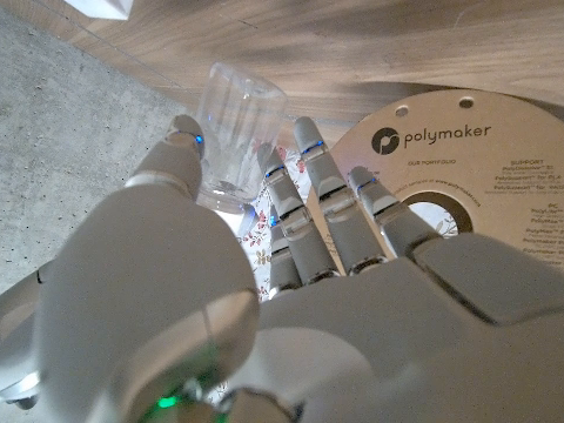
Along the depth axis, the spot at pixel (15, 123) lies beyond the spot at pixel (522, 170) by 38.1 cm.
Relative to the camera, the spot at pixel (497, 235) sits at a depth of 18.2 cm.
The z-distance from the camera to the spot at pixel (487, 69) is 17.4 cm.
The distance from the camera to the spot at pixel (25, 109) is 56.6 cm.
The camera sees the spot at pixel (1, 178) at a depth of 56.9 cm.
